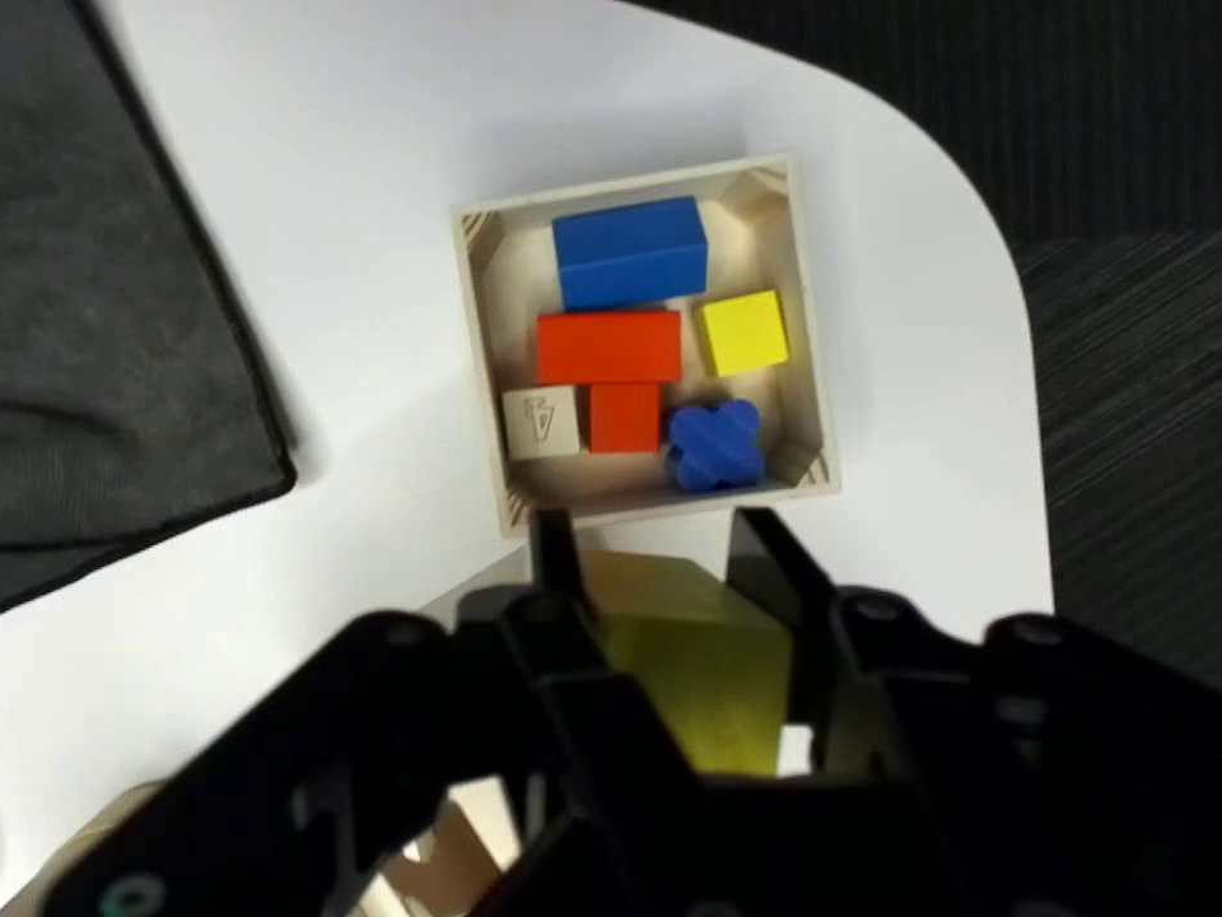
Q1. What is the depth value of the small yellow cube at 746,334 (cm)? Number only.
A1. 38.7

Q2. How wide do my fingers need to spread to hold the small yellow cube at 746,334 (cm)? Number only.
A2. 3.4

